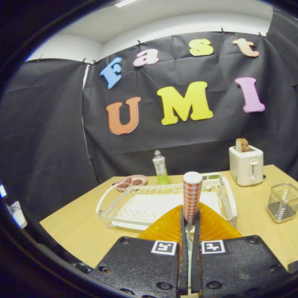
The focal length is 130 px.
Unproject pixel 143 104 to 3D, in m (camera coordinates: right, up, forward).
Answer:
(-0.059, 0.371, 0.939)

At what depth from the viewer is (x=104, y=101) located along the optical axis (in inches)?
41.10

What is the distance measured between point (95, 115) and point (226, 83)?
1.08m

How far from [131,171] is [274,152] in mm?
1094

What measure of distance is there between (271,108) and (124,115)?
43.05 inches

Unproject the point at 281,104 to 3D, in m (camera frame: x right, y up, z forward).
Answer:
(0.888, 0.393, 0.535)

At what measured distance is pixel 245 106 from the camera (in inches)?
26.38

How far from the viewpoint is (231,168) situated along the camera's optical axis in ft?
1.97

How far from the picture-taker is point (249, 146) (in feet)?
1.64

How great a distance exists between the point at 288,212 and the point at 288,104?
0.92m

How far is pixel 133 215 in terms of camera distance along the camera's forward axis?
0.42 m

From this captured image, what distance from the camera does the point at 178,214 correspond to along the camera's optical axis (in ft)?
0.36

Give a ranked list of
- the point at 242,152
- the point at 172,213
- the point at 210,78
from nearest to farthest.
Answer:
the point at 172,213 → the point at 242,152 → the point at 210,78

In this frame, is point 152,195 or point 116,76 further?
point 116,76

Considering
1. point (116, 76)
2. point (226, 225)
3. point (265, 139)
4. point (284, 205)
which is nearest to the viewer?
point (226, 225)

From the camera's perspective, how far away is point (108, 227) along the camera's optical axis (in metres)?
0.36

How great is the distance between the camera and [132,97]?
0.96m

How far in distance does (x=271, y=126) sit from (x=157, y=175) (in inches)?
33.30

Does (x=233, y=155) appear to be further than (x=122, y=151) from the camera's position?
No

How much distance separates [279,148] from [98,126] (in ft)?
4.71

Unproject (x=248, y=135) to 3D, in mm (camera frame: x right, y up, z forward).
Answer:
(637, 110, 694)

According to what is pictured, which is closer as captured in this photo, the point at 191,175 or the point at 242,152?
the point at 191,175

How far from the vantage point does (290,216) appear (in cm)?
14.6
